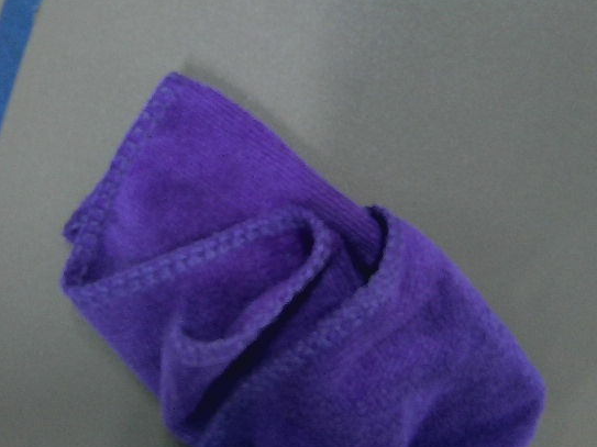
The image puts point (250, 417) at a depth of 0.132m.
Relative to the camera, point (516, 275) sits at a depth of 0.151m.
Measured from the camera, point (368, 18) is 0.143m away.
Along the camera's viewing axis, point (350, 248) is 0.137m out.
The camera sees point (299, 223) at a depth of 0.136m.
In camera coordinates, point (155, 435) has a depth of 0.153m.
